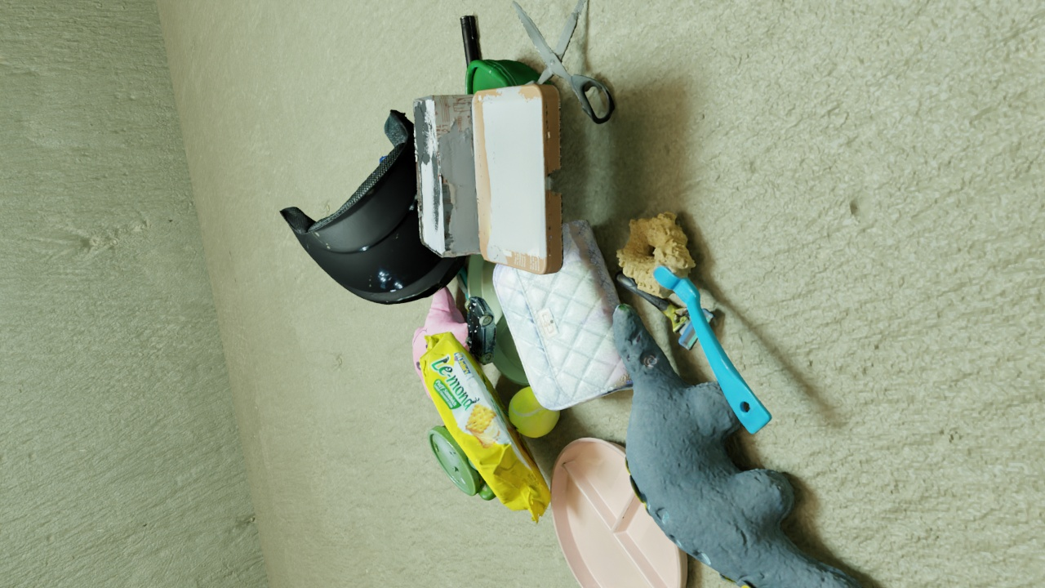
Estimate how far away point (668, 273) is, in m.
0.67
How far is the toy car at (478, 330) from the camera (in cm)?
101.6
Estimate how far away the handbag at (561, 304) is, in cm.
84.0
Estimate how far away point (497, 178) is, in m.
0.75
